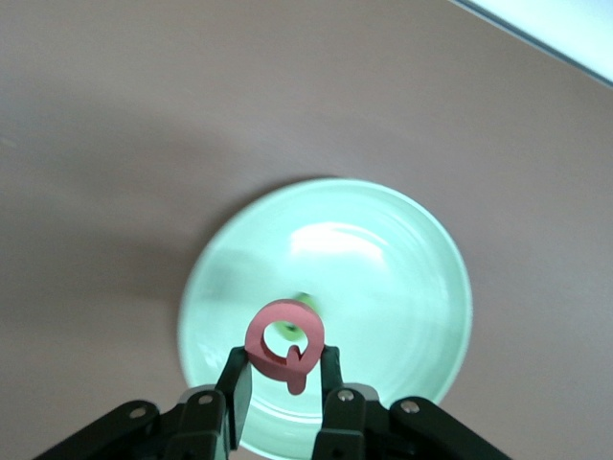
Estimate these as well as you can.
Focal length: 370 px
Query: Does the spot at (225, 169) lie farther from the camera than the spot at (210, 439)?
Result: yes
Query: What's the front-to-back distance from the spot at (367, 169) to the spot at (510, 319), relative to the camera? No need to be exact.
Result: I'd say 4 centimeters.
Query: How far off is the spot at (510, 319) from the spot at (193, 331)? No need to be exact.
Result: About 25 centimeters.
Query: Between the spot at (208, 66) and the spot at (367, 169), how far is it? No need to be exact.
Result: It's about 12 centimeters.
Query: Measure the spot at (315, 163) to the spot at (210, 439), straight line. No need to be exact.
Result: Somewhere around 19 centimeters.
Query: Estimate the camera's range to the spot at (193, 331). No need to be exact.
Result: The camera is 23 centimeters from the spot at (193, 331).
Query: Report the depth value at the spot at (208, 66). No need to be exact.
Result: I'd say 23 centimeters.
